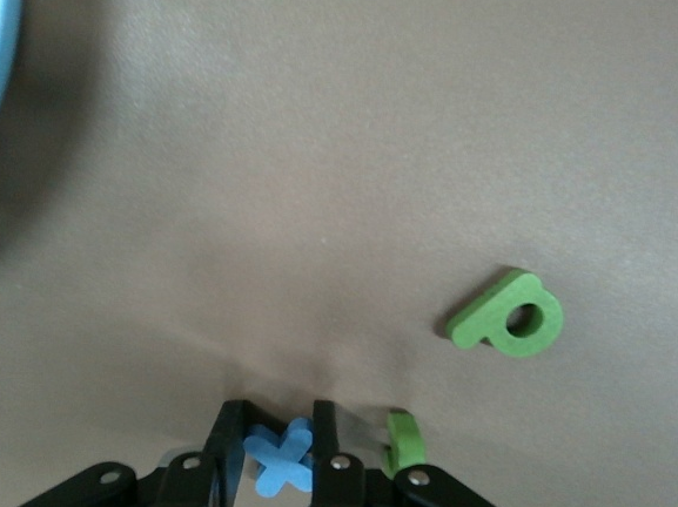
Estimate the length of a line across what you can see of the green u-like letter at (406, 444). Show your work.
Real size ≈ 1.2 cm
Opposite edges: (388, 444), (424, 444)
Apparent size = 424 - 388 = 36 px
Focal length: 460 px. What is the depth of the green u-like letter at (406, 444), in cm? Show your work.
Distance from the camera = focal length × real size / apparent size = 460 × 1.2 / 36 = 15.3 cm
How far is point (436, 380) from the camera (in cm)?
15.2
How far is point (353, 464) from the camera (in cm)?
11.8
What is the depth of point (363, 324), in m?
0.149
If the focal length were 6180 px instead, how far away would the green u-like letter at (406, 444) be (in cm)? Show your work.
Distance from the camera = focal length × real size / apparent size = 6180 × 1.2 / 36 = 206.0 cm
